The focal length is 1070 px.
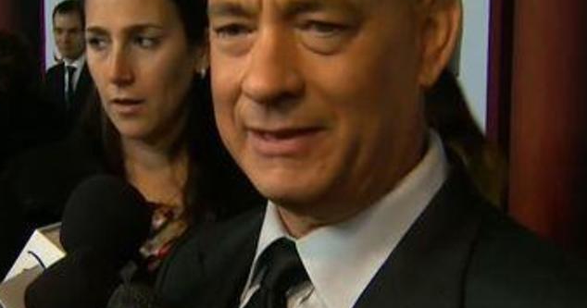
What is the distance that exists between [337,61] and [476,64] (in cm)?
89

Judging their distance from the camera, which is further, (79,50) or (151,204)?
(79,50)

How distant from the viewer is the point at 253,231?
45.9 inches

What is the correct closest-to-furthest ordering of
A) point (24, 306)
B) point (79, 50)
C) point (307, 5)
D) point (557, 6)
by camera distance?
point (307, 5)
point (24, 306)
point (557, 6)
point (79, 50)

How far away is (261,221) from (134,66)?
634 millimetres

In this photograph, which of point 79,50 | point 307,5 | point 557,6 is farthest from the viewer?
point 79,50

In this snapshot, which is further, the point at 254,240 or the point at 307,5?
the point at 254,240

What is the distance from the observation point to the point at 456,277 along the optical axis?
0.91 m

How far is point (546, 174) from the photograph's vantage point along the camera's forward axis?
5.62 feet

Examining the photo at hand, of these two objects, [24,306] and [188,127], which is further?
[188,127]

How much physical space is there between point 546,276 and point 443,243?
0.10 m

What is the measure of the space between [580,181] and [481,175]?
58 centimetres

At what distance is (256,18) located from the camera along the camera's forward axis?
0.90 metres

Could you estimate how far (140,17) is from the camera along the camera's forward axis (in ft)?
5.59

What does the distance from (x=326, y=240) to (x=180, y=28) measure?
84 cm

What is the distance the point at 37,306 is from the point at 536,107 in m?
0.96

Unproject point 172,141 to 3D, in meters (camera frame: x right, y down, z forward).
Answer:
(-0.20, -0.02, 1.79)

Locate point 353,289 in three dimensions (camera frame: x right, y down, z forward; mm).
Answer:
(53, 121, 953)

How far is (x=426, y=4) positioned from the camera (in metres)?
0.96

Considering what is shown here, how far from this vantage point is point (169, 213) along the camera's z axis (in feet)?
5.69

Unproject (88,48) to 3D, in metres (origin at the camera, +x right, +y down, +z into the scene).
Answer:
(-0.34, -0.18, 1.78)

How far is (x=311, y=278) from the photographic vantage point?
3.16 feet

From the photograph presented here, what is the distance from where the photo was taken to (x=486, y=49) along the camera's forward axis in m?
1.73
